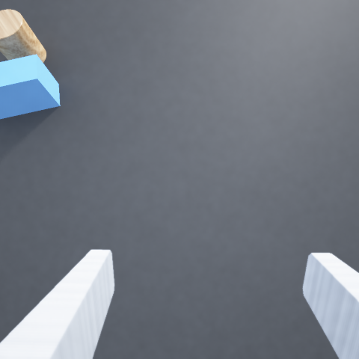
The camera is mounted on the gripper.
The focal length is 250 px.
Query: Estimate, in the real 3D scene, the distance from the block at (5, 89) to the cylinder at (13, 35).
Result: 0.053 metres
Query: distance camera the cylinder at (13, 35)
Result: 0.219 metres
Query: how far is the point at (182, 345) from the point at (163, 198) in real life
Result: 0.103 metres
Query: What's the camera depth reading for the point at (198, 137)?
Result: 0.219 metres
Query: More than 0.09 metres between the camera and the point at (182, 345)? (Y/N)
Result: Y
Query: Which is the more faraway one, the point at (123, 331) or the block at (5, 89)?
Result: The block at (5, 89)
Query: Say the depth of the point at (158, 98).
Result: 0.235 metres
Query: please estimate depth for the point at (163, 198)
Result: 0.204 metres
